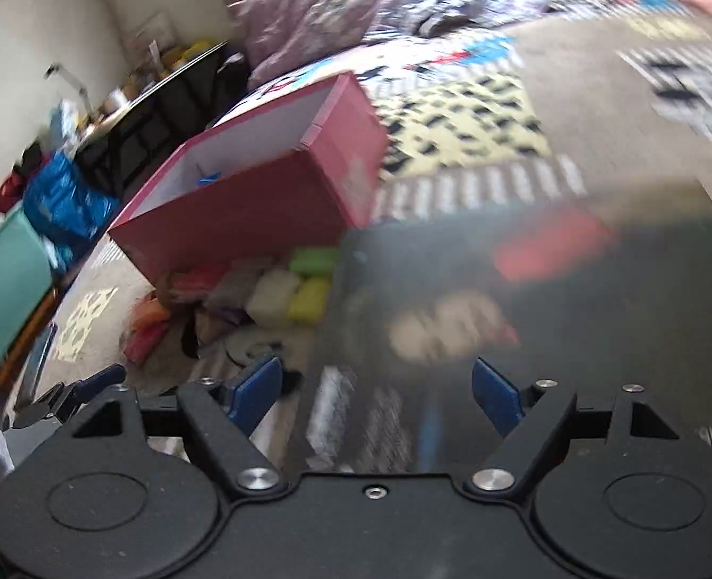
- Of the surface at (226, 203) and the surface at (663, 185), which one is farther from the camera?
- the surface at (226, 203)
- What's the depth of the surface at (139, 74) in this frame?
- 70.3 inches
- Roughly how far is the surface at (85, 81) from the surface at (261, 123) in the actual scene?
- 76.0 inches
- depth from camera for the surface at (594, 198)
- 9.1 inches
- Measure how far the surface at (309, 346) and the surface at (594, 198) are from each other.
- 9.1 inches
